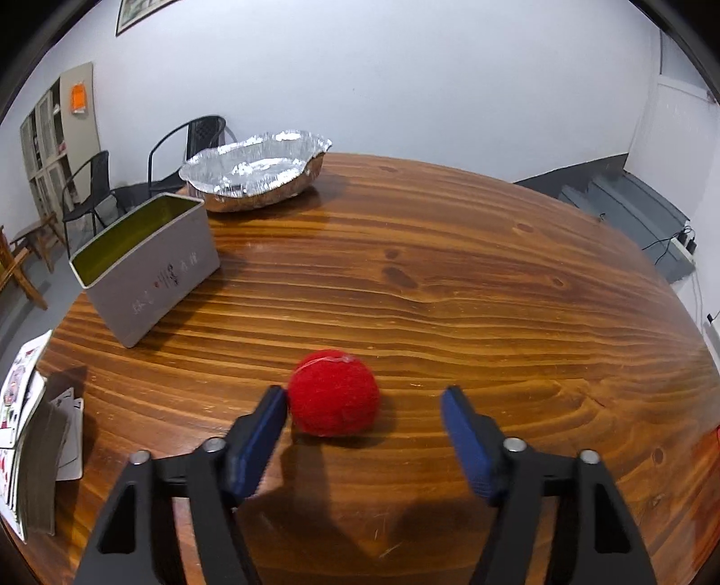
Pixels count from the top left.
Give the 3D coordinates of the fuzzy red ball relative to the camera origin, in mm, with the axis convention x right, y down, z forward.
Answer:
(-12, 30, 106)
